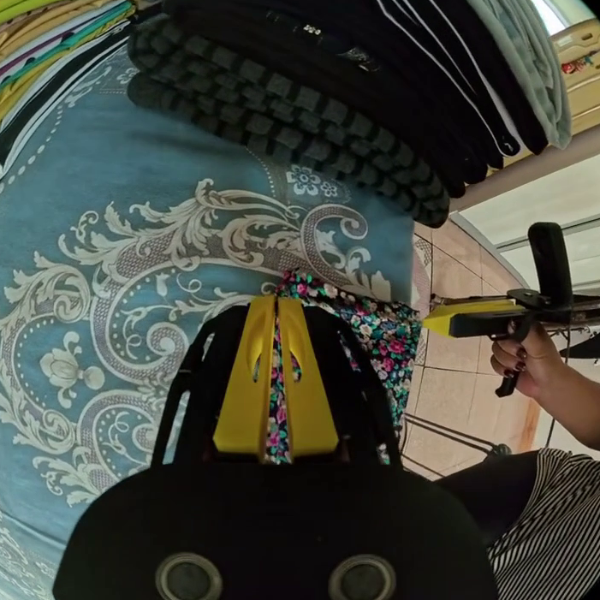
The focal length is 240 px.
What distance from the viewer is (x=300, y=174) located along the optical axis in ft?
0.877

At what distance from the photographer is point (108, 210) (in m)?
0.180

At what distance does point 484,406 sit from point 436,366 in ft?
3.200

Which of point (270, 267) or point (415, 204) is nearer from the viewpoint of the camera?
point (270, 267)

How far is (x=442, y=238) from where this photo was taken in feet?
4.694

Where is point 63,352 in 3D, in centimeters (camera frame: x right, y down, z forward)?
(-21.8, 4.7, 15.1)

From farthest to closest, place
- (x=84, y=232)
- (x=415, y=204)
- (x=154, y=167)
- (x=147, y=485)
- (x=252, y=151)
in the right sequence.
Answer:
(x=415, y=204) → (x=252, y=151) → (x=154, y=167) → (x=84, y=232) → (x=147, y=485)

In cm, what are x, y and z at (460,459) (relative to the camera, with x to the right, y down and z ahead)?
(130.8, 123.2, 142.4)

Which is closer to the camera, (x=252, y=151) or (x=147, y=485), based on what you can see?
(x=147, y=485)

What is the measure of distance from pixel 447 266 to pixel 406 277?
1.399 meters

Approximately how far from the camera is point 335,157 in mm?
243

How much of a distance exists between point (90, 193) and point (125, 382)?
19.5 centimetres

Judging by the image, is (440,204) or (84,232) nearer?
(84,232)

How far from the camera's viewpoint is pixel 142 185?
0.642 feet

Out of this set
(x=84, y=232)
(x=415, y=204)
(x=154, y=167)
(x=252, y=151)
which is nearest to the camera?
(x=84, y=232)

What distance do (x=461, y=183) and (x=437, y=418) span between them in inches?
59.16

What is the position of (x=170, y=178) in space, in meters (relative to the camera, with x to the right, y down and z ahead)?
(-0.131, -0.127, 0.208)

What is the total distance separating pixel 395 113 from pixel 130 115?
300mm

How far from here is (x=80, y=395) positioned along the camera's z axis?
6.04 inches

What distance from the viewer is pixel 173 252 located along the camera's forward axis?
20.5 cm

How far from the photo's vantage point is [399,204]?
1.000 feet

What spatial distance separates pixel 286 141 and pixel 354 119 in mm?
77

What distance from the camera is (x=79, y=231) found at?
16.6 centimetres
